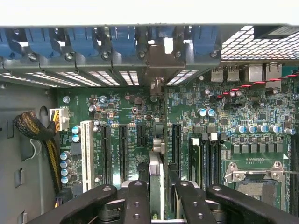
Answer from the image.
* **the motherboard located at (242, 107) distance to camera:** 21.2 cm
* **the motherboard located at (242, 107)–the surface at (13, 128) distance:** 23.0 cm
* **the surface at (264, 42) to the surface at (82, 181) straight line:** 21.9 cm
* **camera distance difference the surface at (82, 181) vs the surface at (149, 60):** 10.7 cm
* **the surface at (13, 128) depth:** 14.9 cm
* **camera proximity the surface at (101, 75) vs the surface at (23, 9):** the surface at (23, 9)
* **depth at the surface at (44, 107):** 19.7 cm
